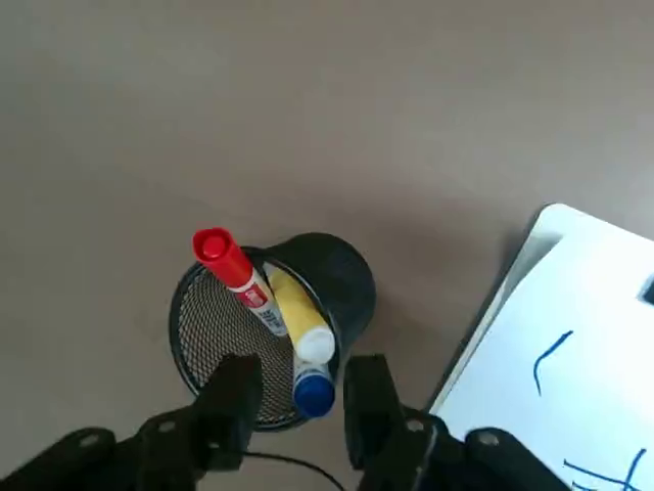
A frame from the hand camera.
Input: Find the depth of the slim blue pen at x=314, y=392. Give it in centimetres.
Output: Approx. 14.1 centimetres
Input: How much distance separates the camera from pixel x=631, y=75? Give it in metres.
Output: Approx. 0.203 metres
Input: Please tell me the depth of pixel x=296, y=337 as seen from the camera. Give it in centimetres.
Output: Approx. 15.4 centimetres
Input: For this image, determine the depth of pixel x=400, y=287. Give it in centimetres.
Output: Approx. 25.7 centimetres
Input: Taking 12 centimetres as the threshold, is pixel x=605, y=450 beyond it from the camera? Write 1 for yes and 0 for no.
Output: 1
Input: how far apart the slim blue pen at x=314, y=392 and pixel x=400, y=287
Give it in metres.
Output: Approx. 0.130 metres
